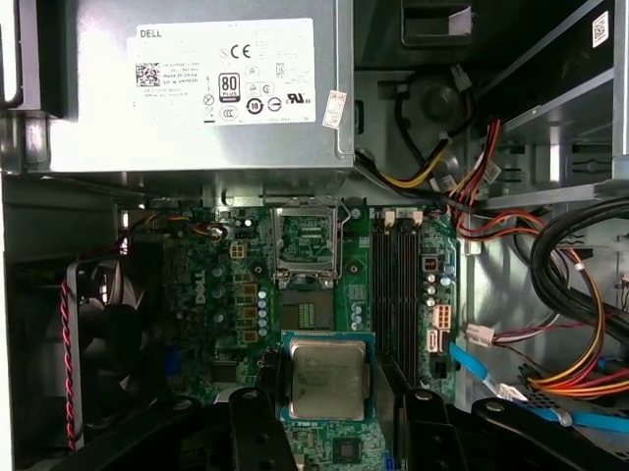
Prompt: Using depth, how far is the cpu located at (x=327, y=378) from the black fan located at (x=108, y=335), in centimetres? Answer in JSON.
Response: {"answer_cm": 11.8}

Prompt: What's the range from the camera to the cpu located at (x=327, y=378), in centimetres? Answer in JSON.
Response: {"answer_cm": 15.4}

Prompt: Less than 50 cm from the camera: is that where the open socket located at (x=307, y=245) is? Answer in JSON.
Response: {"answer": true}

Prompt: Assess if the spot at (x=389, y=433) is at a larger distance from the camera than the grey power supply located at (x=198, y=88). Answer in JSON.
Response: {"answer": false}

Prompt: How far does the camera sit from the black fan located at (x=108, y=335), in centimetres? Answer in JSON.
Response: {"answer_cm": 19.7}

Prompt: Quick check: how far is the open socket located at (x=307, y=245) from the grey power supply located at (x=198, y=88), in centimetres? Answer in JSON.
Response: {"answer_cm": 16.4}

Prompt: Work out whether the spot at (x=178, y=327) or the spot at (x=154, y=285) is the more distant one. Answer in JSON.
Response: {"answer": "spot at (x=178, y=327)"}

Prompt: As seen in the photo, which lies farther from the camera: the spot at (x=96, y=340) or the spot at (x=19, y=131)? Answer in JSON.
Response: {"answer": "spot at (x=96, y=340)"}

